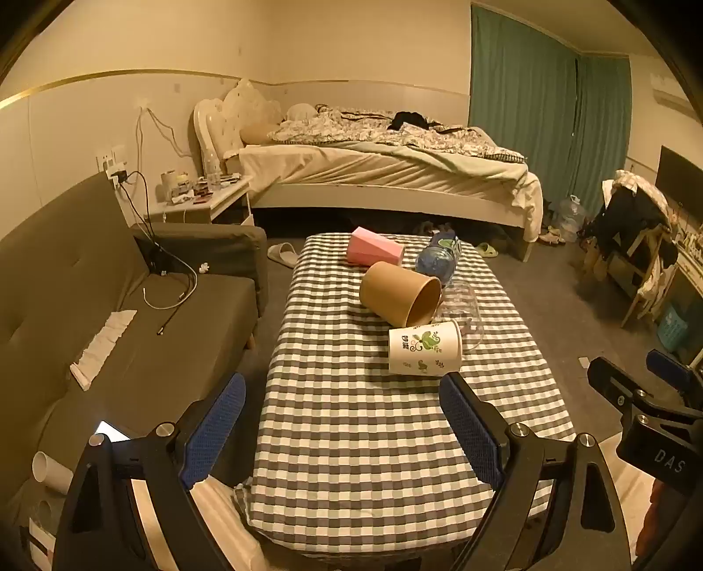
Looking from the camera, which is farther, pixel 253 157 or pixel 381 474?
pixel 253 157

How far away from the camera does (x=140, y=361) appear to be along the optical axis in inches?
21.42

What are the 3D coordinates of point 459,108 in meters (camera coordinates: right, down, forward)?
(1.243, -2.039, 2.128)

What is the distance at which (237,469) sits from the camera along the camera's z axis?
62.7cm

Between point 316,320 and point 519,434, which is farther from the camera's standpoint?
point 316,320

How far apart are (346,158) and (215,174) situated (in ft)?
2.24

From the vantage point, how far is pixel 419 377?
0.32 metres

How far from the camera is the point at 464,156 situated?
1248mm

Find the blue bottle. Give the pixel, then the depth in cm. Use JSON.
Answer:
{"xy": [437, 259], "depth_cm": 43.9}

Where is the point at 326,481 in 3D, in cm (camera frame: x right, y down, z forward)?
(-1.5, 17.3, 21.8)

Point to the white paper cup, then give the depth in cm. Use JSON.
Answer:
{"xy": [424, 347], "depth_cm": 28.3}

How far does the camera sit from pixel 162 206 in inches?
38.36

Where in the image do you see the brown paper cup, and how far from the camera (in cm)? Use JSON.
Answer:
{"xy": [401, 294], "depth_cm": 33.0}

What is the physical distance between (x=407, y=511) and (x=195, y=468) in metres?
0.22

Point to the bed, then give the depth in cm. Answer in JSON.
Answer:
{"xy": [387, 167], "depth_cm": 131.0}

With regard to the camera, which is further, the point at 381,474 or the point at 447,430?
the point at 447,430

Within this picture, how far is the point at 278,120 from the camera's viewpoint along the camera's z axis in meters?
2.08

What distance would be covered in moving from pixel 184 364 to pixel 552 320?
1.60 metres

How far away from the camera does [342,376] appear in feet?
1.04

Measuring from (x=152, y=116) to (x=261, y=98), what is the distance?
4.407 feet

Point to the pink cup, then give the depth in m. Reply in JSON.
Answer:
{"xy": [375, 252], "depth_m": 0.469}

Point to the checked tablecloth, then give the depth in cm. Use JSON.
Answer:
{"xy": [360, 461], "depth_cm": 23.5}

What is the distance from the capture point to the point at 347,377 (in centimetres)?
31.6
